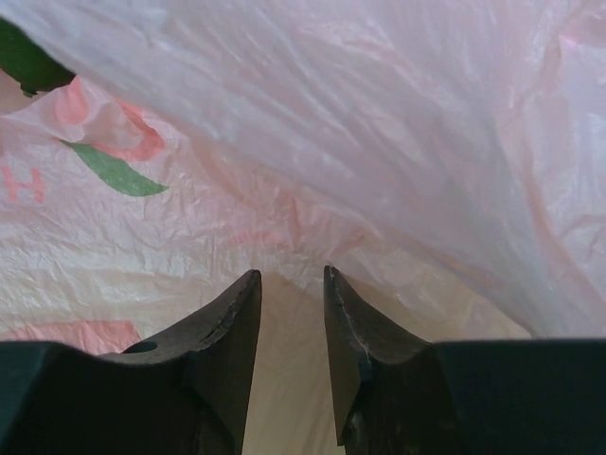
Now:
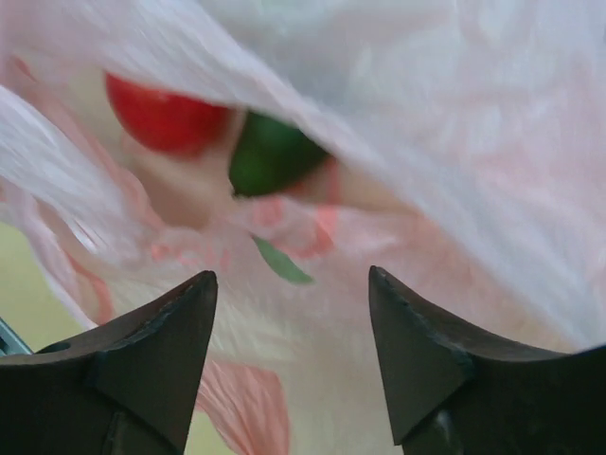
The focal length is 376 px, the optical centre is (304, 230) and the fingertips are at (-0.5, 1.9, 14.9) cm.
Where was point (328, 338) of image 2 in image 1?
[199, 262]
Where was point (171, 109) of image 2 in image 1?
out of view
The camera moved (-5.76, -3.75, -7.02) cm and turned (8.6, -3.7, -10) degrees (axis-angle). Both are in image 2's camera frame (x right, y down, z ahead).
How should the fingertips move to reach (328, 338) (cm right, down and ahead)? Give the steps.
Same point in image 1: (199, 262)
Lens distortion: small
Without the rotation = (199, 262) rotated by (-8.6, 3.7, 10) degrees = (214, 302)
Disparity in x = 214 - 328 = -114 px
Pixels from centre = 214 - 304 = -90 px
Depth = (focal length × move right - pixels from centre × move ahead) / disparity = (376 × (-5.76) - (-90) × (-7.02)) / (-114) = (-2165.76 - 631.8) / (-114) = -2797.56 / (-114) = 24.5 cm
Right of the camera = (x - centre x) × depth / focal length = (328 - 304) × 24.5 / 376 = 1.6 cm
Down from the camera = (y - centre y) × depth / focal length = (338 - 230) × 24.5 / 376 = 7.0 cm
From the fingertips = (right, down, depth) - fingertips = (1.6, 7.0, 24.5) - (-0.5, 1.9, 14.9) = (2.1, 5.1, 9.6) cm
Is that point where the fingertips would close? no
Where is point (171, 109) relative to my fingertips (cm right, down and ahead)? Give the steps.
Same point in image 1: out of view, so can't triangulate
Estimated depth ≈ 24.6 cm
Right of the camera = (x - centre x) × depth / focal length = (171 - 304) × 24.6 / 376 = -8.7 cm
Down from the camera = (y - centre y) × depth / focal length = (109 - 230) × 24.6 / 376 = -7.9 cm
From the fingertips = (right, down, depth) - fingertips = (-8.7, -7.9, 24.6) - (-0.5, 1.9, 14.9) = (-8.2, -9.8, 9.7) cm
Is that point where the fingertips would close? no
